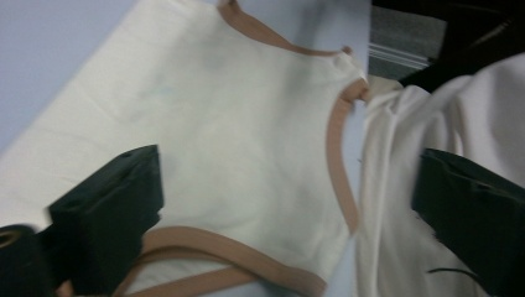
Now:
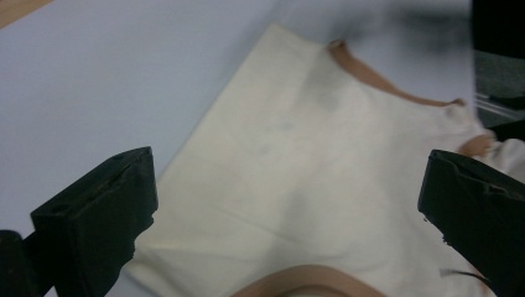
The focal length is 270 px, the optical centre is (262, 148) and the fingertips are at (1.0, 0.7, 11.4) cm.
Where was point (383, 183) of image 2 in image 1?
[260, 137]
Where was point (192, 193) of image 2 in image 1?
[42, 168]
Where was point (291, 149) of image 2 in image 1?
[166, 112]
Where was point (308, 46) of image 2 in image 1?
[194, 6]
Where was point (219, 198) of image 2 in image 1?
[76, 171]
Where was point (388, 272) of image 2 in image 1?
[256, 225]
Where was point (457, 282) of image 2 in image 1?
[326, 223]
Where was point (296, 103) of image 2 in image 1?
[177, 65]
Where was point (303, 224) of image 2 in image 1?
[170, 187]
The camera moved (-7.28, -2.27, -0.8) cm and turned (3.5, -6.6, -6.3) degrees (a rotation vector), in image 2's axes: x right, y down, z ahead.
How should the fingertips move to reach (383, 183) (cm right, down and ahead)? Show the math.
Same point in image 1: (260, 137)
Lens distortion: small
Without the rotation = (260, 137) rotated by (-3.5, 6.6, 6.3) degrees = (291, 155)
Parallax in x = 291 - 383 = -92 px
Pixels from centre = 291 - 262 = 29 px
Depth = (focal length · move right - pixels from centre · move ahead) / parallax = (270 · (-7.28) - 29 · (-0.8)) / (-92) = (-1965.6 - (-23.2)) / (-92) = -1942.4 / (-92) = 21.1 cm
Right of the camera = (x - centre x) · depth / focal length = (383 - 262) · 21.1 / 270 = 9.5 cm
Down from the camera = (y - centre y) · depth / focal length = (183 - 148) · 21.1 / 270 = 2.7 cm
From the fingertips = (right, down, depth) - fingertips = (9.5, 2.7, 21.1) - (1.0, 0.7, 11.4) = (8.5, 2.0, 9.7) cm
If I closed now, would that point be between the fingertips? no
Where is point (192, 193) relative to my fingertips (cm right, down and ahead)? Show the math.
Same point in image 1: (42, 168)
Lens distortion: small
Without the rotation = (42, 168) rotated by (-3.5, 6.6, 6.3) degrees = (87, 162)
Parallax in x = 87 - 192 = -105 px
Pixels from centre = 87 - 262 = -175 px
Depth = (focal length · move right - pixels from centre · move ahead) / parallax = (270 · (-7.28) - (-175) · (-0.8)) / (-105) = (-1965.6 - 140) / (-105) = -2105.6 / (-105) = 20.1 cm
Right of the camera = (x - centre x) · depth / focal length = (192 - 262) · 20.1 / 270 = -5.2 cm
Down from the camera = (y - centre y) · depth / focal length = (193 - 148) · 20.1 / 270 = 3.4 cm
From the fingertips = (right, down, depth) - fingertips = (-5.2, 3.4, 20.1) - (1.0, 0.7, 11.4) = (-6.2, 2.7, 8.7) cm
If I closed now, would that point be between the fingertips? no
